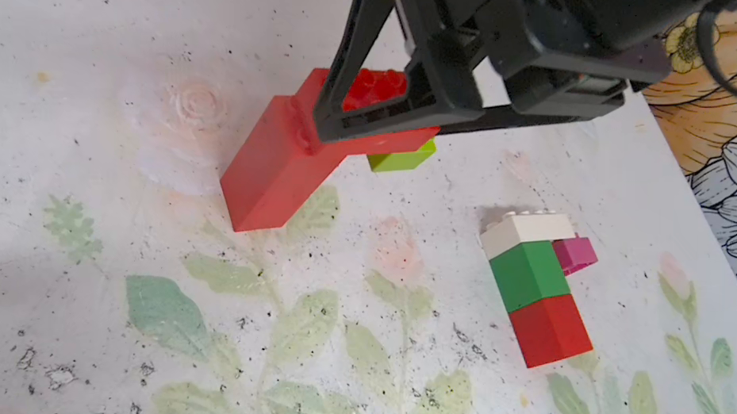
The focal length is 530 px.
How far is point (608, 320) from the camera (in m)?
0.436
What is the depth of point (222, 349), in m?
0.275
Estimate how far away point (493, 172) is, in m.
0.439
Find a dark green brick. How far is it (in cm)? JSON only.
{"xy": [526, 270], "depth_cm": 36.9}
